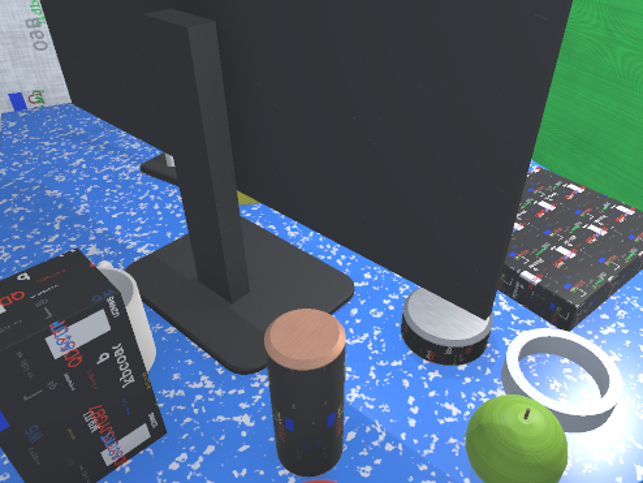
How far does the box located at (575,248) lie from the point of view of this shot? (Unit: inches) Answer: about 22.2 inches
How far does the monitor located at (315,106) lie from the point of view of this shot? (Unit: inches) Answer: about 14.3 inches
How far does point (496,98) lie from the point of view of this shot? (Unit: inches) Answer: about 10.6 inches
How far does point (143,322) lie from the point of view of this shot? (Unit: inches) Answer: about 18.4 inches
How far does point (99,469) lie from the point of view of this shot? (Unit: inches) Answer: about 15.5 inches
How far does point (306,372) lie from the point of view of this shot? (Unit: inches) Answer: about 12.6 inches
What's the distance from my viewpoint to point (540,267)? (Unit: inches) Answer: about 21.2 inches
